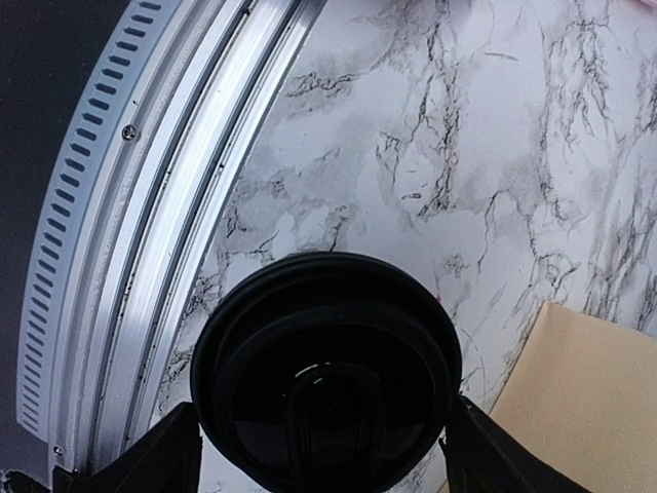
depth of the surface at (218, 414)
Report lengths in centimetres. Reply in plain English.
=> The surface at (218, 414) has a depth from the camera of 9.2 centimetres.
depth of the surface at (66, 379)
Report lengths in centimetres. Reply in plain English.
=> The surface at (66, 379) has a depth from the camera of 21.1 centimetres.
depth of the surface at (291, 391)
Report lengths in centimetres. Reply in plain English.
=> The surface at (291, 391) has a depth from the camera of 9.0 centimetres.
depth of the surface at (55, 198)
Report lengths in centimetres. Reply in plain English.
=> The surface at (55, 198) has a depth from the camera of 19.4 centimetres.
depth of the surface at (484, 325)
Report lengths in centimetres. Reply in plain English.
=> The surface at (484, 325) has a depth from the camera of 22.5 centimetres.
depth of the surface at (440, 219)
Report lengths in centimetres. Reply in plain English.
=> The surface at (440, 219) has a depth from the camera of 21.2 centimetres.
